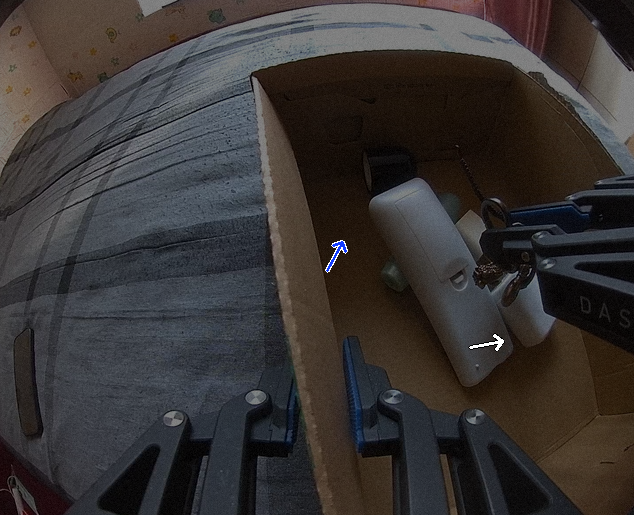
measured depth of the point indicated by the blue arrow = 201 millimetres
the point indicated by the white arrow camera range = 133 millimetres
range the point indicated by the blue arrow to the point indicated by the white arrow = 133 millimetres
